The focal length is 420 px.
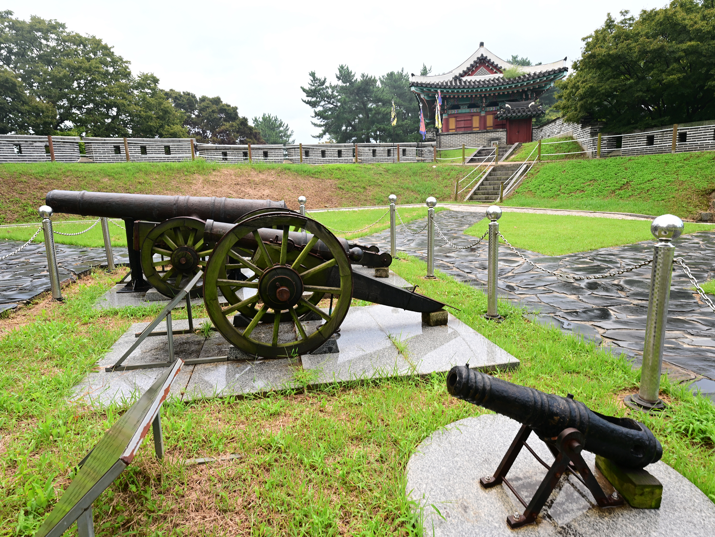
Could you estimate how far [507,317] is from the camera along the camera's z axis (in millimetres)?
4525

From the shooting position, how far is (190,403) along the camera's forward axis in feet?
9.04

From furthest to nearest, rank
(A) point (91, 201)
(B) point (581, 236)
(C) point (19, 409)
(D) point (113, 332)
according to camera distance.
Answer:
(B) point (581, 236), (A) point (91, 201), (D) point (113, 332), (C) point (19, 409)

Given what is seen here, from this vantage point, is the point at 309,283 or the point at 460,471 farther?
the point at 309,283

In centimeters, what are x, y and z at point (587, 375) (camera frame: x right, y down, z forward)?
(173, 80, 317)

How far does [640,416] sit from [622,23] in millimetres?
25492

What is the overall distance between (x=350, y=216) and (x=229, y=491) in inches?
594

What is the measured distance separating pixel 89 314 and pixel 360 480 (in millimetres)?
4168

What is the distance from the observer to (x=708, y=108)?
20189 mm

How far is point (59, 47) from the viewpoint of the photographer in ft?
113

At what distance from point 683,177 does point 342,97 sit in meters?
33.7

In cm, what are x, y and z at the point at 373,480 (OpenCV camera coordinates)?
(8, 103, 203)

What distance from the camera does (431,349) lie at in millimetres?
3553

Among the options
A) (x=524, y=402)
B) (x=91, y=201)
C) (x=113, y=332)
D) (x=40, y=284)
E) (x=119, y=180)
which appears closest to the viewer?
(x=524, y=402)

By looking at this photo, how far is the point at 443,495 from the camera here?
191cm

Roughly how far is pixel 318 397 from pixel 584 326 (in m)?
3.01

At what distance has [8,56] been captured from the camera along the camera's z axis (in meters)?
34.3

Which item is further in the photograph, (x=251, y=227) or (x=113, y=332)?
(x=113, y=332)

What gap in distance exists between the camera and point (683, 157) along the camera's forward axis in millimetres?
16699

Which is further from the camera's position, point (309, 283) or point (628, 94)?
point (628, 94)

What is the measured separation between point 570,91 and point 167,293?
25.1m

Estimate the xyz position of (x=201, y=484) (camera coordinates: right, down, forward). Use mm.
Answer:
(-759, 1042, 2005)

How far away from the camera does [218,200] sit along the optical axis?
16.2 feet
